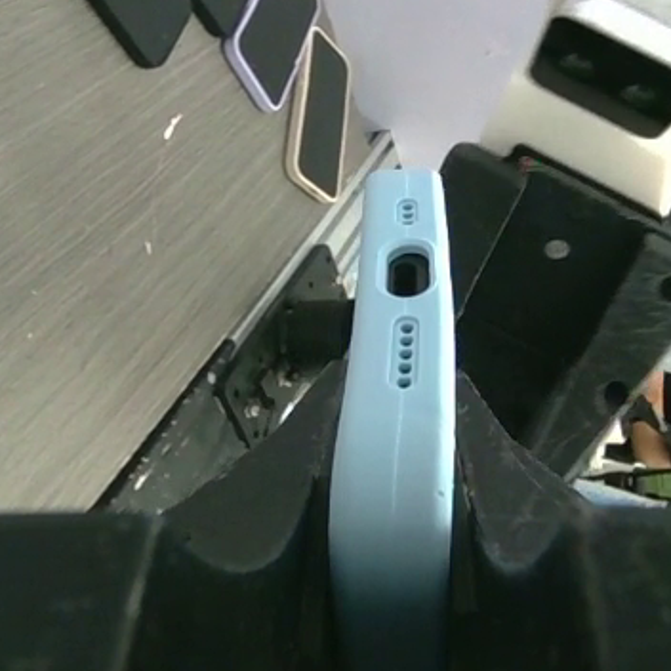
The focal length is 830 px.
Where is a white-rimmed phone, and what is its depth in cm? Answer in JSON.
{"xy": [265, 40], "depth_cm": 66.8}
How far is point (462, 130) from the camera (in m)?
0.878
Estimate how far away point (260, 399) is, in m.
0.632
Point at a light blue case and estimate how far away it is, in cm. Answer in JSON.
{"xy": [389, 527], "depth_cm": 8.2}
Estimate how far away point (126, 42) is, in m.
0.523
